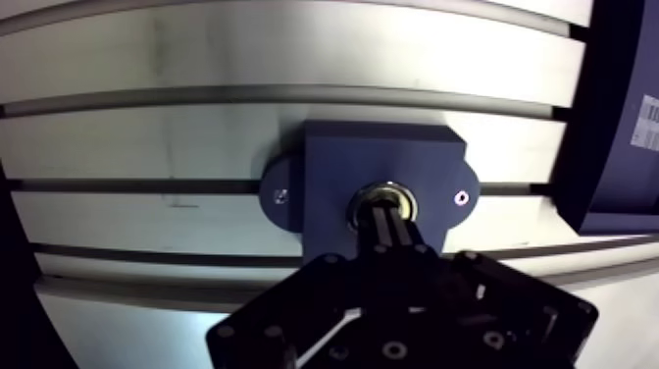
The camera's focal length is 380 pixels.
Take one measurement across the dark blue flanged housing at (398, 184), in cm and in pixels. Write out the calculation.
Real span ≈ 11.5 cm
Edge pixels: (259, 195), (477, 178)
Span in pixels = √((477 − 259)² + (195 − 178)²) = 219 px
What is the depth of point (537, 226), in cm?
21.9
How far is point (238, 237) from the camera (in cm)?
21.1
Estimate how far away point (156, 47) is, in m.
0.159
